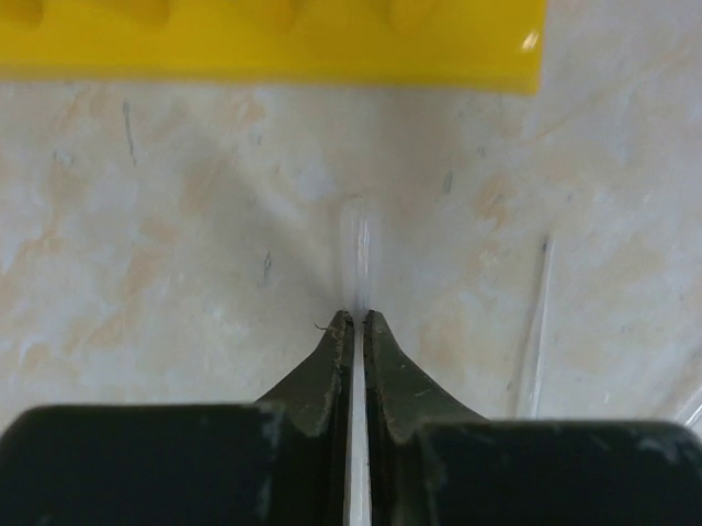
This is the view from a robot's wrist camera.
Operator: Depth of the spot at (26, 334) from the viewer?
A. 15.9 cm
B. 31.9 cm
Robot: A. 15.9 cm
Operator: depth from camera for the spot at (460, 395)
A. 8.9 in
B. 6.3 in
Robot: B. 6.3 in
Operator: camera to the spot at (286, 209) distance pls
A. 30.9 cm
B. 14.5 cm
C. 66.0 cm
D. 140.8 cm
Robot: B. 14.5 cm
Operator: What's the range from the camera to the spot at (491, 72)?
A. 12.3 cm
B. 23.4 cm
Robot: A. 12.3 cm
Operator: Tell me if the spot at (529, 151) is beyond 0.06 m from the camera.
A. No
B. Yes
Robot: B. Yes
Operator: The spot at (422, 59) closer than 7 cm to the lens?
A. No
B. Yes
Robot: A. No
